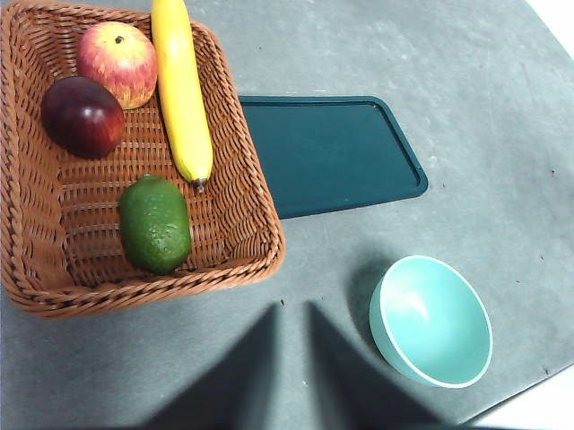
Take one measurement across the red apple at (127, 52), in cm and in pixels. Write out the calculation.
Actual size ≈ 6.1 cm
Edge pixels: (102, 84), (143, 33)
Apparent size = √((143 − 102)² + (84 − 33)²) = 65 px
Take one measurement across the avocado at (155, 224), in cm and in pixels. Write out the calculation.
Actual size ≈ 5.3 cm
Edge pixels: (120, 231), (188, 218)
Apparent size = √((188 − 120)² + (231 − 218)²) = 69 px
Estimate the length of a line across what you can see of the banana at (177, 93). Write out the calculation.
Actual size ≈ 4.0 cm
Edge pixels: (160, 97), (201, 89)
Apparent size = √((201 − 160)² + (97 − 89)²) = 42 px
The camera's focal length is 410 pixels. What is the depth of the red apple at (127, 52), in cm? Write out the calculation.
Depth = focal length × actual size ÷ apparent size = 410 × 6.1 ÷ 65 = 38.5 cm
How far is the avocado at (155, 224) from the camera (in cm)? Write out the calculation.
Depth = focal length × actual size ÷ apparent size = 410 × 5.3 ÷ 69 = 31.5 cm
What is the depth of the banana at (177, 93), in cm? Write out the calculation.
Depth = focal length × actual size ÷ apparent size = 410 × 4.0 ÷ 42 = 39.0 cm
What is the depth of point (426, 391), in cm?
39.4
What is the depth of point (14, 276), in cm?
25.3
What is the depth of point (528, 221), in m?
0.588
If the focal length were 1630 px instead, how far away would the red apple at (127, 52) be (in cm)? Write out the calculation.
Depth = focal length × actual size ÷ apparent size = 1630 × 6.1 ÷ 65 = 153.0 cm
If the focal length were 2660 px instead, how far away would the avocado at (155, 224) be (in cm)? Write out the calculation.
Depth = focal length × actual size ÷ apparent size = 2660 × 5.3 ÷ 69 = 204.3 cm
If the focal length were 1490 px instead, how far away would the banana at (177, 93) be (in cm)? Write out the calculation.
Depth = focal length × actual size ÷ apparent size = 1490 × 4.0 ÷ 42 = 141.9 cm
